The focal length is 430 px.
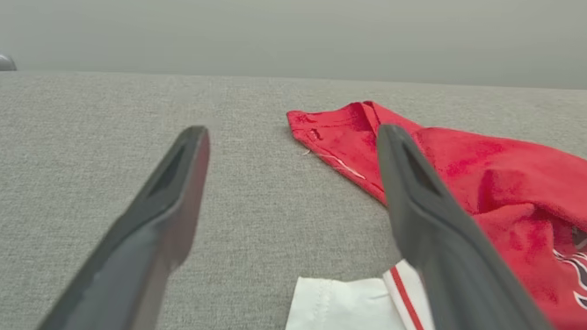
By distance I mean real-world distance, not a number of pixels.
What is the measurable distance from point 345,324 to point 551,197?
141 millimetres

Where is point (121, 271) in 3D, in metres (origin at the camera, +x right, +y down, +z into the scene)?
(-0.027, 0.017, 0.068)

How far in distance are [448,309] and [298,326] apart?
159mm

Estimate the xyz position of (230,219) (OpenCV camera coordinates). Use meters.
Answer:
(-0.039, 0.033, 0.270)

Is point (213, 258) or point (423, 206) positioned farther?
point (213, 258)

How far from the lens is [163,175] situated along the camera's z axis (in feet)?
0.289

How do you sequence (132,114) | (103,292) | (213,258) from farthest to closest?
(132,114) > (213,258) > (103,292)

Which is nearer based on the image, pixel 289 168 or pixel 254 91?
pixel 289 168

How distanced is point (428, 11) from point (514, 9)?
0.435 ft

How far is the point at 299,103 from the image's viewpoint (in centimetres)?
39.3

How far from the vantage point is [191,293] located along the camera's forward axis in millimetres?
230

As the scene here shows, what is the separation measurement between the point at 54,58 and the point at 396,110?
541mm

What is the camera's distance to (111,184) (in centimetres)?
28.0

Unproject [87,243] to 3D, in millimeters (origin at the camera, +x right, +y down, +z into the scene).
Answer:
(-118, 45, 245)

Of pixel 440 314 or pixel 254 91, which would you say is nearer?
pixel 440 314

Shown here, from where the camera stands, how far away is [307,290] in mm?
225

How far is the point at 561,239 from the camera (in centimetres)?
25.9

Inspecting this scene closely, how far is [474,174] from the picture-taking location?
10.20 inches

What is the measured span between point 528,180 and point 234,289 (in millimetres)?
177

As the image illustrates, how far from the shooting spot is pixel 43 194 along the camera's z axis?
26.9cm

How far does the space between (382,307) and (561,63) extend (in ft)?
2.196

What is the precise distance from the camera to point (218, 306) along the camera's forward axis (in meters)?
0.228

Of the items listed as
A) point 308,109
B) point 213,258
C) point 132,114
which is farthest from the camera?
point 308,109
